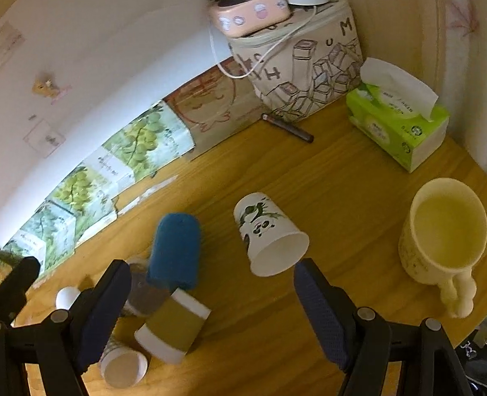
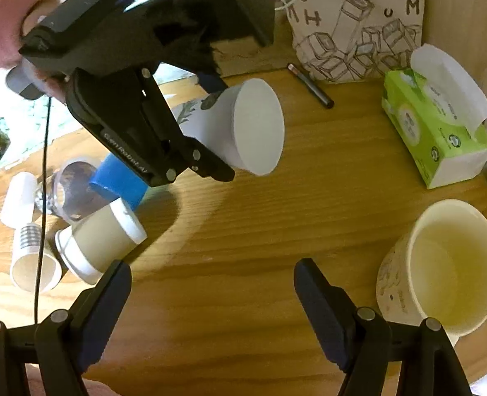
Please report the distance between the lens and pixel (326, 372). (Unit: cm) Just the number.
17.1

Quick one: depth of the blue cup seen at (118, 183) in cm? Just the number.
24.9

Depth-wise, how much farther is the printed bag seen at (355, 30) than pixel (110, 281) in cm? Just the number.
16.0

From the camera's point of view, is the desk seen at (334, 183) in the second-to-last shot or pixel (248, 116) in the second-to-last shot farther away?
pixel (248, 116) in the second-to-last shot

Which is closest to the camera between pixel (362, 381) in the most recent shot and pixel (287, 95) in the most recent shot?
pixel (362, 381) in the most recent shot

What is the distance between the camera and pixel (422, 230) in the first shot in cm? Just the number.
24.6

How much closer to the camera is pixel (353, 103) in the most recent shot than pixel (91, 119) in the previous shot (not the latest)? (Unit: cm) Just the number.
9.5

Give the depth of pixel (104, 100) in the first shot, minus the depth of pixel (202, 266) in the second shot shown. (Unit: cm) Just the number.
14.4

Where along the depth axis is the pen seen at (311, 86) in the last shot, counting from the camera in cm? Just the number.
31.9

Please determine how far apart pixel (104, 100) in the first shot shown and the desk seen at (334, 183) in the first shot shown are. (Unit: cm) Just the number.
40.3

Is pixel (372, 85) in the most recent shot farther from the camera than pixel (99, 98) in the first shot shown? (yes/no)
No

